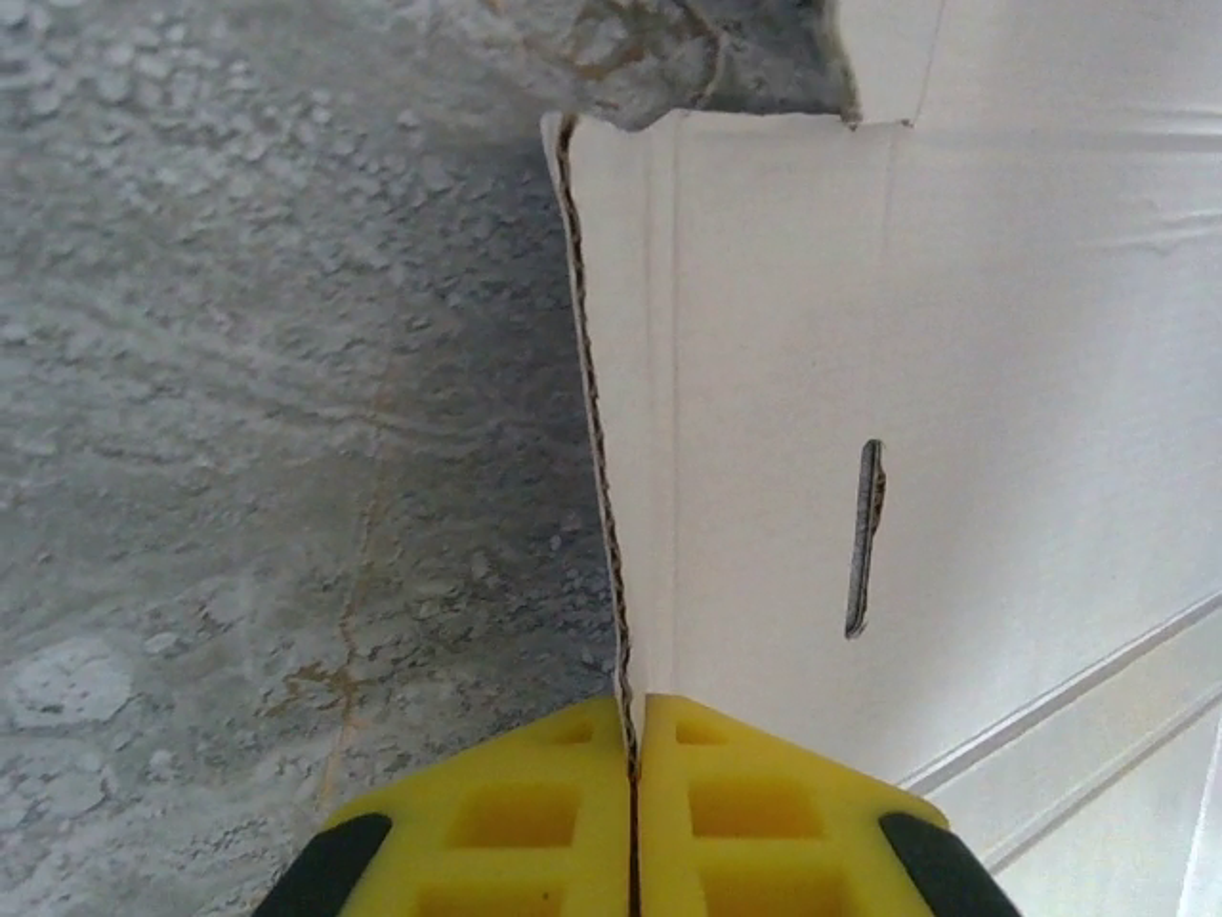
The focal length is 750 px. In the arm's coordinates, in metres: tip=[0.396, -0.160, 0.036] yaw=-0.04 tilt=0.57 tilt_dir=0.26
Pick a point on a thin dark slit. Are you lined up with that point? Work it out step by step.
Thin dark slit: at (871, 482)
Spot straight below the gripper: (558, 665)
Gap right in the picture ≈ 0.062 m
Gap up in the picture ≈ 0.019 m
Picture right, in the arm's axes = (cos(yaw), sin(yaw)) = (cos(-0.04), sin(-0.04)) = (0.999, -0.040)
Picture up, in the arm's axes = (-sin(yaw), cos(yaw)) = (0.040, 0.999)
Move = gap right * picture right + gap up * picture up = 0.062 * (0.999, -0.040) + 0.019 * (0.040, 0.999) = (0.063, 0.017) m
New position = tip + move = (0.396, -0.160) + (0.063, 0.017) = (0.459, -0.143) m
Length of the move = sqrt(0.063^2 + 0.017^2) = 0.065 m
Lined up (within 0.02 m)? 0.065 >= 0.02, so no
